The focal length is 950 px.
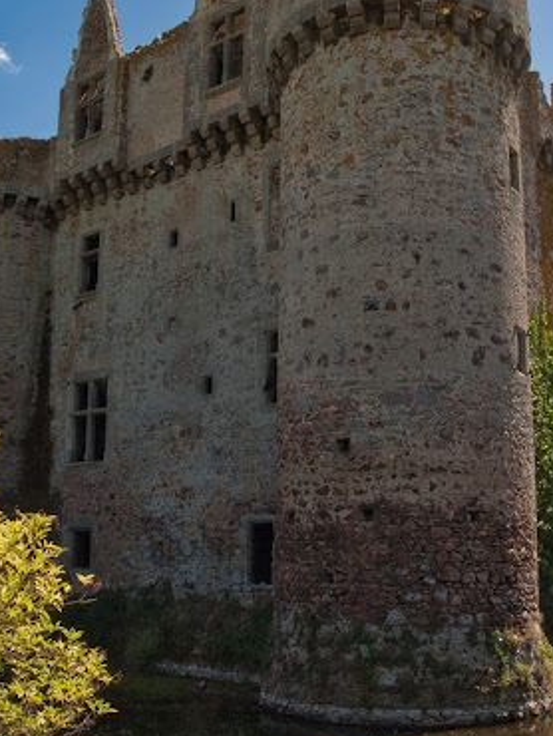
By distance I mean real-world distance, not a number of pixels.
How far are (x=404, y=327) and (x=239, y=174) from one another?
23.0ft

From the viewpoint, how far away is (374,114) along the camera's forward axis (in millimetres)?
14102

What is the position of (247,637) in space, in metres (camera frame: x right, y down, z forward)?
(-0.48, 4.60, 16.45)

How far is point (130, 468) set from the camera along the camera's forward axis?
20.2m

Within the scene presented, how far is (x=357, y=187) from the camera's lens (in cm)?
1400

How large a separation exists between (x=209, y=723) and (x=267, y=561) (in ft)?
15.4

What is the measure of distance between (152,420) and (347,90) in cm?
845

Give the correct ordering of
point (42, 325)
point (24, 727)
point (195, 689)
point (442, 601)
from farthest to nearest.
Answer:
point (42, 325) > point (195, 689) > point (442, 601) > point (24, 727)

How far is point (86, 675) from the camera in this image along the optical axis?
687 cm

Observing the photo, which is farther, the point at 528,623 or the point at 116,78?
the point at 116,78

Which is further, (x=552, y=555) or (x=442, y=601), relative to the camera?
(x=552, y=555)

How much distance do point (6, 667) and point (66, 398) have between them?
1517 centimetres

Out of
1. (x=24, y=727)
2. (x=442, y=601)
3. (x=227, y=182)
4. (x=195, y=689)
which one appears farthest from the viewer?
(x=227, y=182)

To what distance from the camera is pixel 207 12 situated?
20.3 metres

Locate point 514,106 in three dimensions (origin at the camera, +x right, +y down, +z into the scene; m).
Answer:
(3.91, -4.30, 15.37)

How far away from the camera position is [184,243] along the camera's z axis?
20.0 m

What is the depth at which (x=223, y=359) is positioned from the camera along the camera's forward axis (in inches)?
735

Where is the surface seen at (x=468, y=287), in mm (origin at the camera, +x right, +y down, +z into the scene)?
(2793, -1175, 13691)

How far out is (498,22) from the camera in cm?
1461

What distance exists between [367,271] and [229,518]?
6.34 meters

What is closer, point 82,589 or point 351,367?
point 351,367

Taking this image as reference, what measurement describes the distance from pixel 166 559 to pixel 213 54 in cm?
1047

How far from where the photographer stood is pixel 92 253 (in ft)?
73.4
